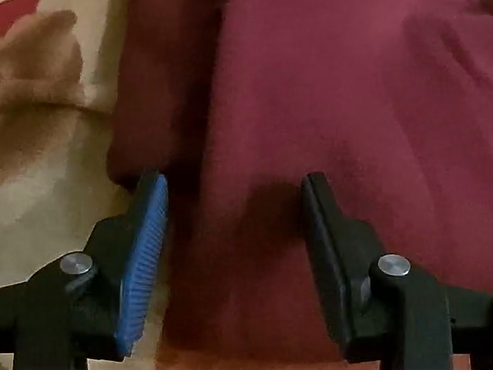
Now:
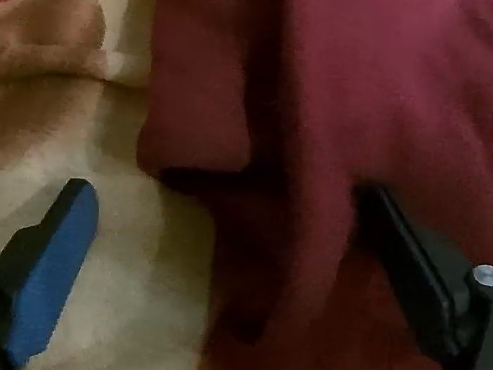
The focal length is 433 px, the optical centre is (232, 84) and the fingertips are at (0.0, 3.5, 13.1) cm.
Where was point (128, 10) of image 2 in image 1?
[102, 45]
